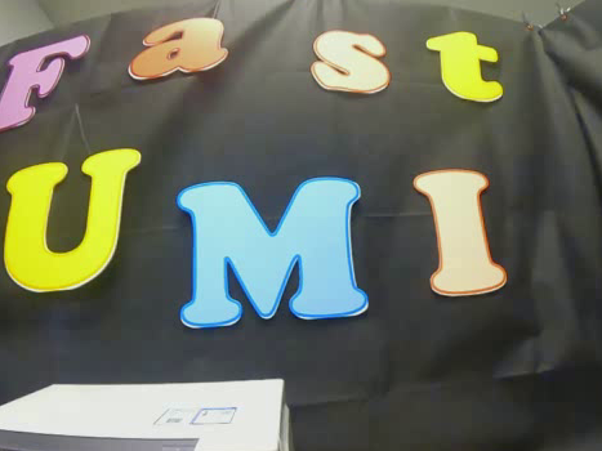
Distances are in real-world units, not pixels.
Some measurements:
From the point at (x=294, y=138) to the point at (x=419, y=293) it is 40.5 cm.
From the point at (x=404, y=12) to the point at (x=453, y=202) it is 63.4 cm.
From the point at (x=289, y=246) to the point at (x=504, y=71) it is 73.3 cm.
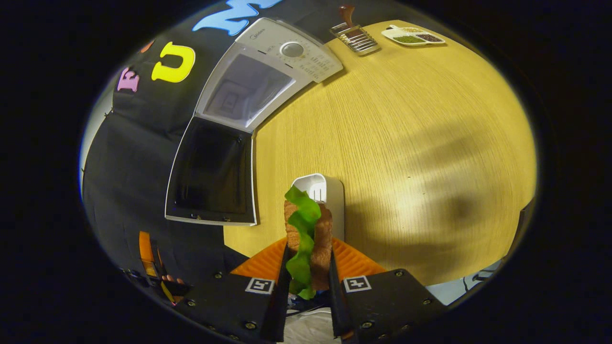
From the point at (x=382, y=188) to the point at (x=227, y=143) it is 42.7 cm.
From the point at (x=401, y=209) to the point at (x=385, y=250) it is 6.6 cm.
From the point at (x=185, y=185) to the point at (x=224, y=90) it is 29.4 cm.
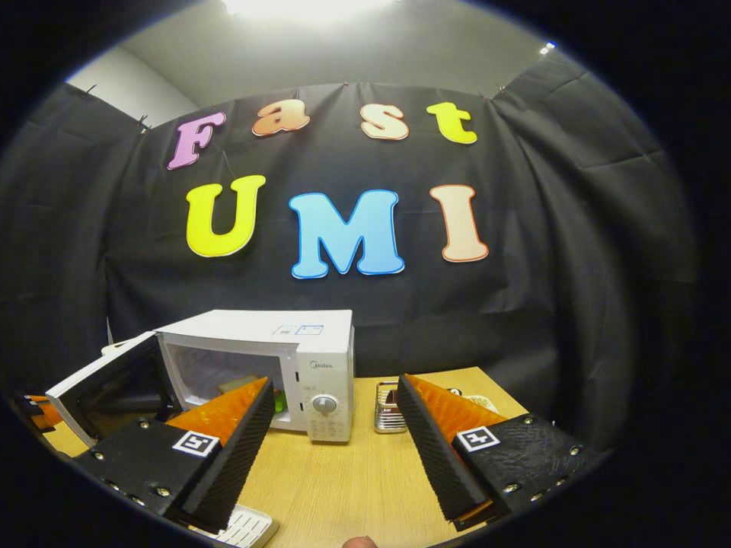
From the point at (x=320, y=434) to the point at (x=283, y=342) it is 20.6 cm.
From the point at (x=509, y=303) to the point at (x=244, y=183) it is 97.9 cm.
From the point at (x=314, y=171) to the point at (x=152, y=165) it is 77.7 cm.
